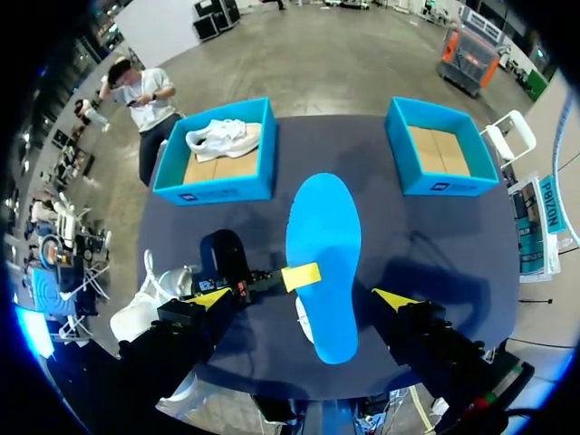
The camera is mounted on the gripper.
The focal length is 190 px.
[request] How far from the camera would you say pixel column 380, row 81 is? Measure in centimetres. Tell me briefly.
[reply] Around 169 centimetres.
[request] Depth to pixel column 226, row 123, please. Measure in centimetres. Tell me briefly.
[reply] Somewhere near 53 centimetres.
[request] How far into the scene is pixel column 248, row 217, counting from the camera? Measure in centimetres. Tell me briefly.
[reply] 56 centimetres, roughly.
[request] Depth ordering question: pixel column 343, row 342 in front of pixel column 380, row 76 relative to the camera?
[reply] Yep
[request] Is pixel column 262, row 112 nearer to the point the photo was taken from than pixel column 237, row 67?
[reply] Yep
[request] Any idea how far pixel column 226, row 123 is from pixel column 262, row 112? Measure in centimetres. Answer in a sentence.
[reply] They're about 12 centimetres apart.
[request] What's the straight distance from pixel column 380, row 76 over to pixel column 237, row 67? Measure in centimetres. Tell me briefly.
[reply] Best guess: 198 centimetres.
